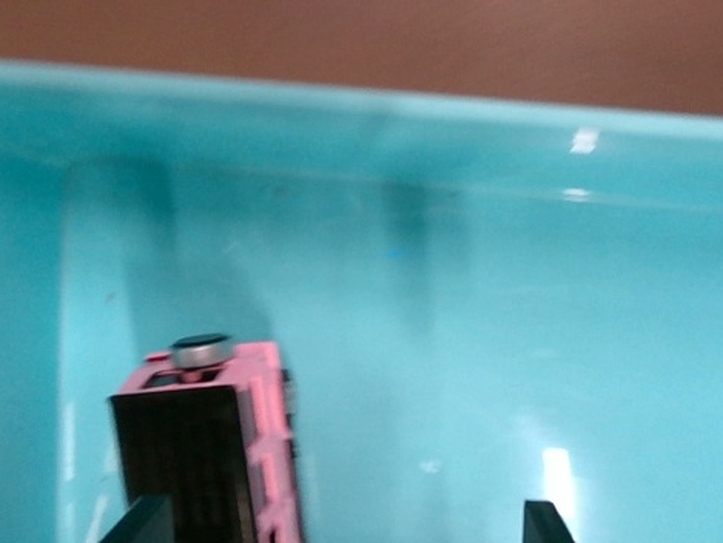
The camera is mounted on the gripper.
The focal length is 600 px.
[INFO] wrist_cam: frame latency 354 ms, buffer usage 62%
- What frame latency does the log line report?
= 354 ms
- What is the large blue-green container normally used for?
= It is used for holding or storing things.
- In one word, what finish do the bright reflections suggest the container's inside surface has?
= Glossy
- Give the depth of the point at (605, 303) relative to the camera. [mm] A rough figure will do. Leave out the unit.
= 222
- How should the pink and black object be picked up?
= Gently, by its opposite sides
